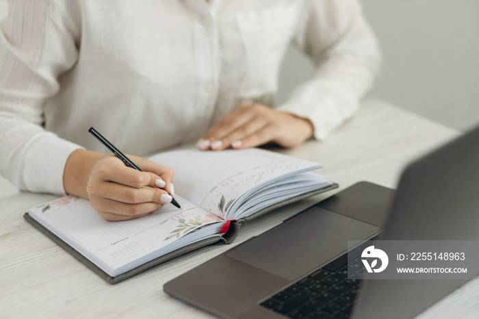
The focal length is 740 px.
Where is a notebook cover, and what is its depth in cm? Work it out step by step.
Pixel: (176, 252)
Endpoints: (75, 257), (335, 186)
Size in pixels = sqrt((335 - 75)^2 + (257 - 186)^2) = 270 px
Real size: about 27.5 cm
Distance from the camera = focal length * real size / size in pixels = 740 * 27.5 / 270 = 75.4 cm
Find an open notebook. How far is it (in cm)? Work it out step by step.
Pixel: (189, 225)
Endpoints: (61, 244), (318, 168)
Size in pixels = sqrt((318 - 61)^2 + (244 - 168)^2) = 268 px
Real size: about 29.1 cm
Distance from the camera = focal length * real size / size in pixels = 740 * 29.1 / 268 = 80.4 cm
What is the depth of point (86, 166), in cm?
85.0
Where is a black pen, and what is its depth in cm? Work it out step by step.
Pixel: (122, 156)
Endpoints: (89, 128), (180, 207)
Size in pixels = sqrt((180 - 89)^2 + (207 - 128)^2) = 121 px
Real size: about 13.2 cm
Distance from the camera = focal length * real size / size in pixels = 740 * 13.2 / 121 = 80.7 cm
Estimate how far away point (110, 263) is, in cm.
72.3
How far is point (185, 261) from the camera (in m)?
0.756
